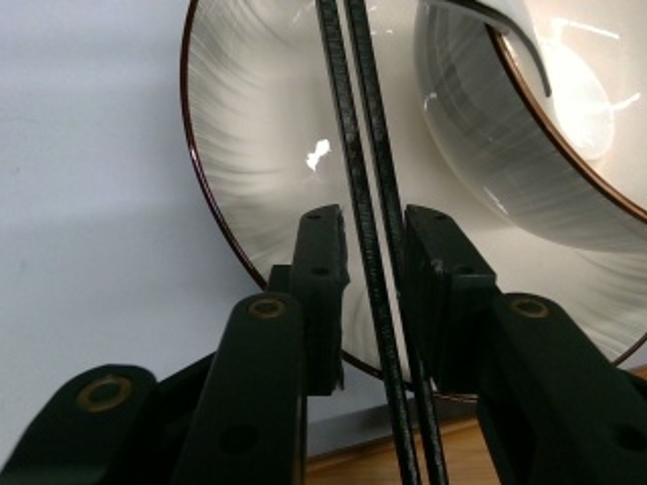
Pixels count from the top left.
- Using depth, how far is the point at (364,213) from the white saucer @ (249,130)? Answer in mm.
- ~56 mm.
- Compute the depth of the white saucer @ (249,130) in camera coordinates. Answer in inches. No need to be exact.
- ~5 in.
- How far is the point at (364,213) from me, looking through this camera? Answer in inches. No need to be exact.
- ~4 in.
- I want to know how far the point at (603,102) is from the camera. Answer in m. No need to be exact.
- ~0.15 m.
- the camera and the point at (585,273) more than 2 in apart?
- Yes.
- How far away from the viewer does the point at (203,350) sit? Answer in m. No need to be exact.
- ~0.13 m.
